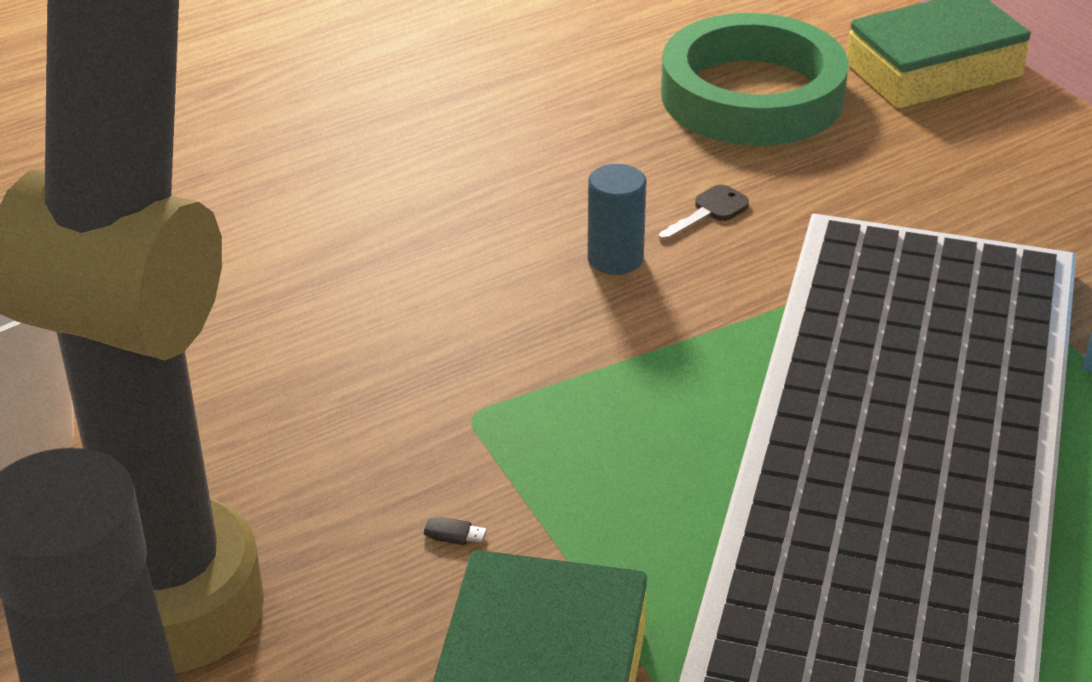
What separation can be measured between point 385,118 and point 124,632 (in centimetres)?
68.0

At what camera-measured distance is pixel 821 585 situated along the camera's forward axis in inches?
28.41

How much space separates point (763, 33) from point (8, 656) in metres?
0.56

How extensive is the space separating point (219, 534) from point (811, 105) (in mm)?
432

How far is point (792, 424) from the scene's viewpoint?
79.2cm

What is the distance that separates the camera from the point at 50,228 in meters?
0.60

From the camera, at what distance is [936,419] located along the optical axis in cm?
79.4

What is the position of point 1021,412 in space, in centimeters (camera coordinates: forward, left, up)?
(79.7, -20.7, -3.1)

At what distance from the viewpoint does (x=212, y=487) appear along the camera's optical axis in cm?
78.8

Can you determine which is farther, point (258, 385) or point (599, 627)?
point (258, 385)

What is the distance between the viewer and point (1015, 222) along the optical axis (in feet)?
3.07

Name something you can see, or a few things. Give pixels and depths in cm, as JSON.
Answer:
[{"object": "key", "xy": [711, 206], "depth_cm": 94.2}, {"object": "cylinder", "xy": [616, 218], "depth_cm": 88.0}]

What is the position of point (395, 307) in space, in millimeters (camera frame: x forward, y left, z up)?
(884, 73, 16)

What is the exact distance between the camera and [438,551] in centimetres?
75.7

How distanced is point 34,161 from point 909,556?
524 millimetres

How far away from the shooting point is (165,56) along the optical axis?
0.59 m

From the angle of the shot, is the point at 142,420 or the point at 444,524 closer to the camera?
the point at 142,420

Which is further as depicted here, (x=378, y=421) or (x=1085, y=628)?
(x=378, y=421)
